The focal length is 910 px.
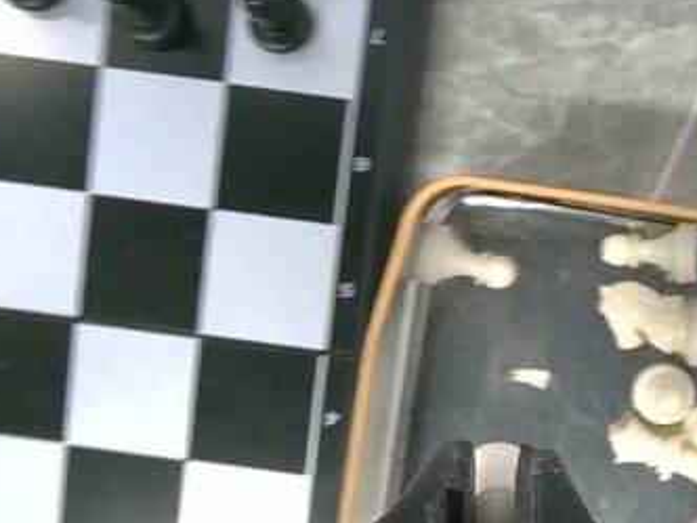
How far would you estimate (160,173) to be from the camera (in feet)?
0.811

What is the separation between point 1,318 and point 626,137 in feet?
0.555

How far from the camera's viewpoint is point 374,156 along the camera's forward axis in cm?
23.6

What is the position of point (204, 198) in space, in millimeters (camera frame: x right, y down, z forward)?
(-35, -15, 245)

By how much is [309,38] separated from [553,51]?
63 millimetres

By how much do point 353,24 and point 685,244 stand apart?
9.9cm

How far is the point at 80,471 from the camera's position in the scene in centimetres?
25.0

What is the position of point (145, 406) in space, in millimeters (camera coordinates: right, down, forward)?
(-51, 38, 247)

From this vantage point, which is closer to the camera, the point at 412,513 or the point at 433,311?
the point at 412,513

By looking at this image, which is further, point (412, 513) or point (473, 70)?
point (473, 70)

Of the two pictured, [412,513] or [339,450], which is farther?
[339,450]

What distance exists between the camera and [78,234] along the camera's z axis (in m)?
0.251

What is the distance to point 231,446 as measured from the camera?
243mm

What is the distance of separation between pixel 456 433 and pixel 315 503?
4.1cm

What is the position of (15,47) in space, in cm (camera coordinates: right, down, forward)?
(-8.1, -5.3, 25.5)

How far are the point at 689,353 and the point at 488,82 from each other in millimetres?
90

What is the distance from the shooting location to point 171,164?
0.810 ft

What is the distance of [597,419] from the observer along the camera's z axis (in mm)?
237

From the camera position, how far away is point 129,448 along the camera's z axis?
0.814ft

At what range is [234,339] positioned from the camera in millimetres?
243

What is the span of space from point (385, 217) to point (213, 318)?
0.168ft
